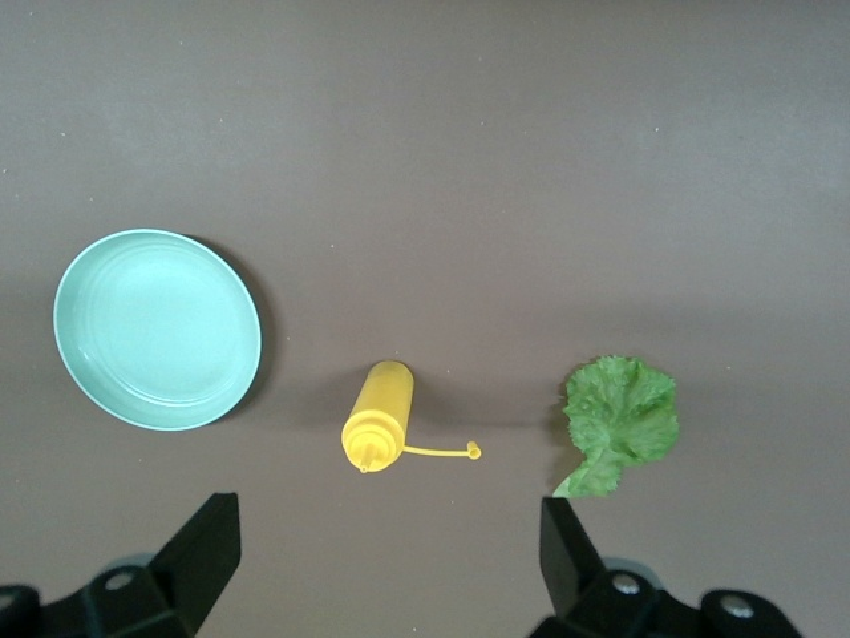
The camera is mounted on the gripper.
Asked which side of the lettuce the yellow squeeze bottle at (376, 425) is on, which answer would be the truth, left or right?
left

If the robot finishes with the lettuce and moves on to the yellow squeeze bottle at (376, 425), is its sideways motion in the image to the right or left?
left

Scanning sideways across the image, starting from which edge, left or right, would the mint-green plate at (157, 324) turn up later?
right

